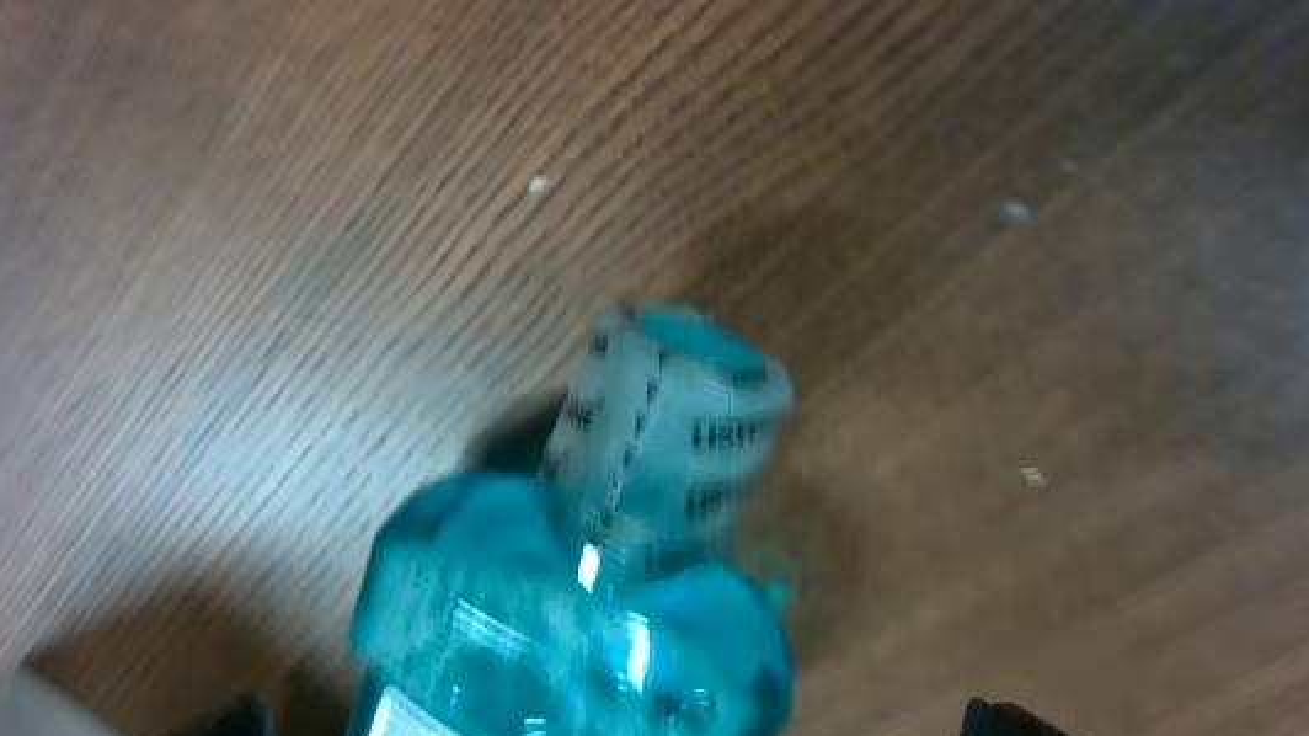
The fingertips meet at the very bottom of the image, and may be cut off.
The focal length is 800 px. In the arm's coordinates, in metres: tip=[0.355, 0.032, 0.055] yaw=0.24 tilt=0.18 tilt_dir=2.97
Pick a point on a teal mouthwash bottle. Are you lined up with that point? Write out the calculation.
Teal mouthwash bottle: at (569, 668)
Going straight down, the gripper lands at: (669, 601)
Offset right in the picture ≈ -0.015 m
Offset up in the picture ≈ -0.013 m
Picture right, in the arm's axes = (cos(yaw), sin(yaw)) = (cos(0.24), sin(0.24)) = (0.971, 0.238)
Picture up, in the arm's axes = (-sin(yaw), cos(yaw)) = (-0.238, 0.971)
Move = offset right · picture right + offset up · picture up = -0.015 · (0.971, 0.238) + (-0.013) · (-0.238, 0.971) = (-0.011, -0.016) m
New position = tip + move = (0.355, 0.032) + (-0.011, -0.016) = (0.344, 0.016) m
Length of the move = √((-0.011)² + (-0.016)²) = 0.019 m
Lined up (within 0.02 m)? 0.019 < 0.02, so yes
